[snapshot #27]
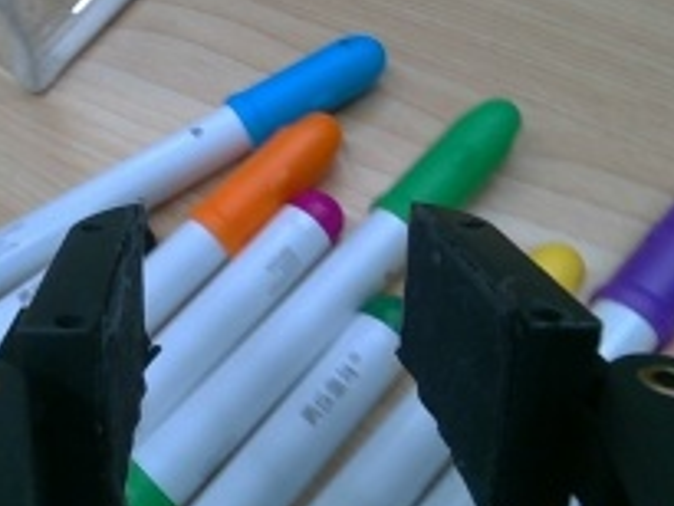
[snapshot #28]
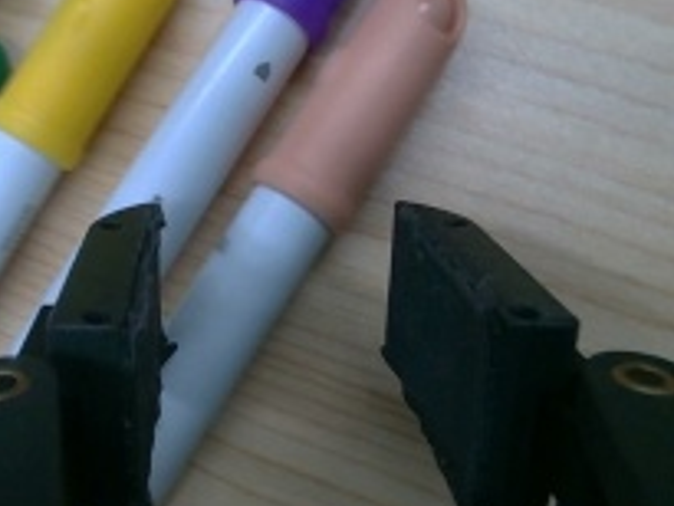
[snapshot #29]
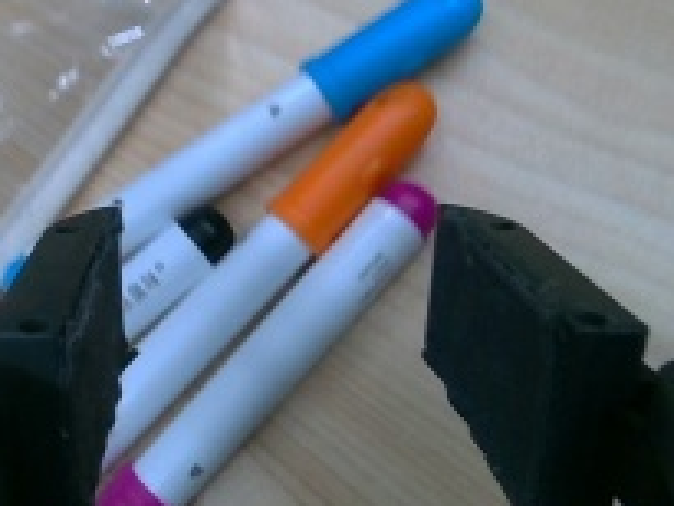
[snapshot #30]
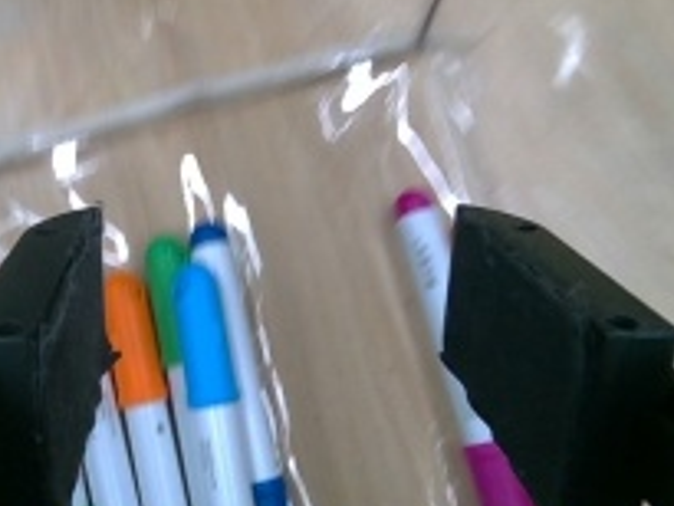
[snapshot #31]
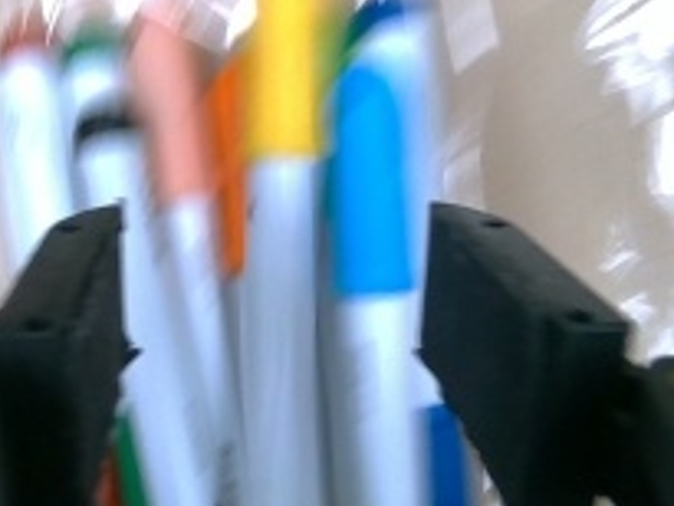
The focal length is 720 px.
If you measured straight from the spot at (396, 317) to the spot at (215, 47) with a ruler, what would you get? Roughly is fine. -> 0.08 metres
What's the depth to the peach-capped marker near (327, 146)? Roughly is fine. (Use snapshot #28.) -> 0.12 metres
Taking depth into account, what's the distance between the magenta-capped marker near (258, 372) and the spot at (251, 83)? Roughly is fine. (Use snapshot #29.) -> 0.08 metres
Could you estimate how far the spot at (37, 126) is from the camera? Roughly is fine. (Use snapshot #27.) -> 0.20 metres
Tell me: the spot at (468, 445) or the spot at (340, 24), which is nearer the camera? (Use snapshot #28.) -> the spot at (468, 445)
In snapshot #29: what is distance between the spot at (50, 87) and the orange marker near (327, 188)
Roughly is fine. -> 0.09 metres
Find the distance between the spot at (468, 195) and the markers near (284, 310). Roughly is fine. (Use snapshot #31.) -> 0.05 metres
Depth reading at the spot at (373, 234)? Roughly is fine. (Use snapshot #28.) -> 0.13 metres
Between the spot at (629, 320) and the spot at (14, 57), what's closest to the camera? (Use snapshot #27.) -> the spot at (629, 320)
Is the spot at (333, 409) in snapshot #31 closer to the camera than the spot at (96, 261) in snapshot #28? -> no
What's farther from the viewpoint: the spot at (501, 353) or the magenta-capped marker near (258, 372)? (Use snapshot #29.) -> the magenta-capped marker near (258, 372)
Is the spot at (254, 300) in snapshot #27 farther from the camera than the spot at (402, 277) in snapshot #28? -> yes
